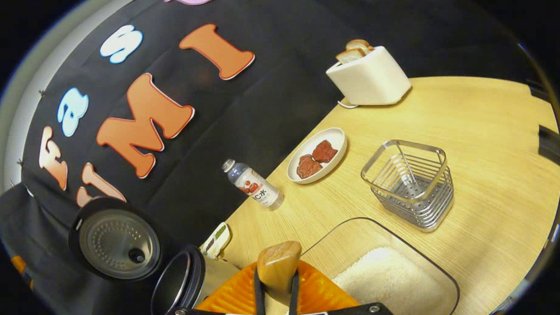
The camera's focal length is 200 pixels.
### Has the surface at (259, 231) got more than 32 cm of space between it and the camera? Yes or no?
yes

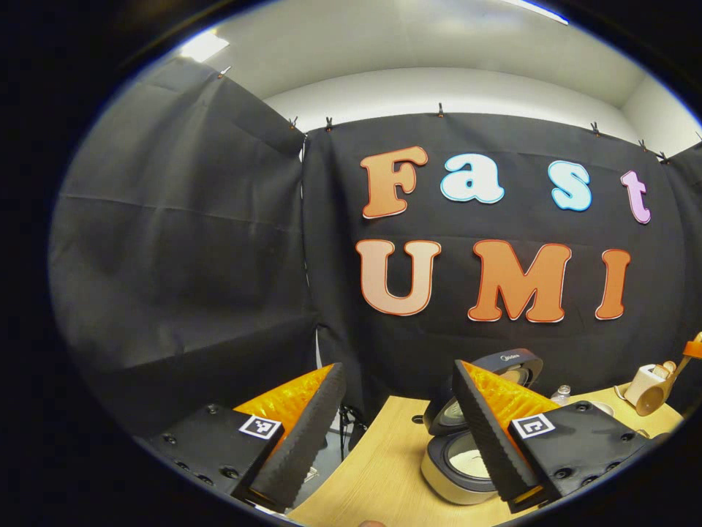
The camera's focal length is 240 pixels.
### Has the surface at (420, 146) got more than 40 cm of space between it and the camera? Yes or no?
yes

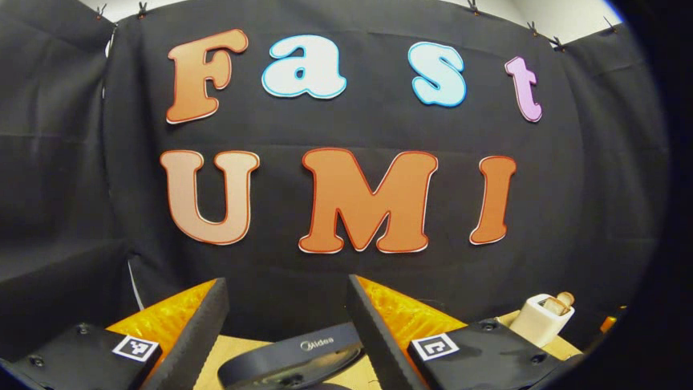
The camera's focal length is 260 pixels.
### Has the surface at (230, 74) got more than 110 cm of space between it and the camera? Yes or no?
no

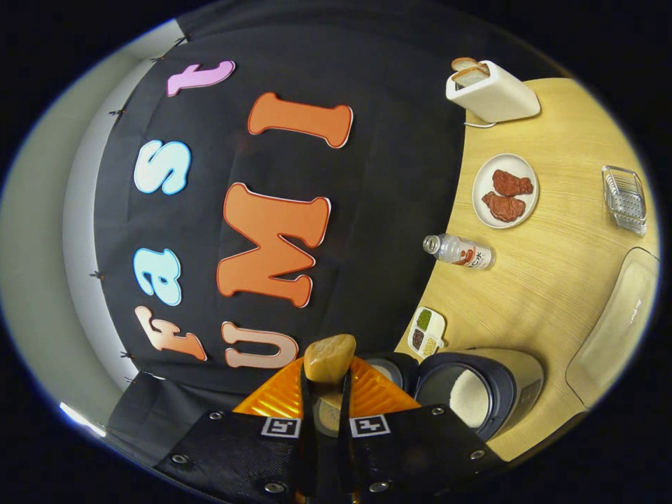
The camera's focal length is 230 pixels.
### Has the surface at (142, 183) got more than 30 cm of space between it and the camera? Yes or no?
yes

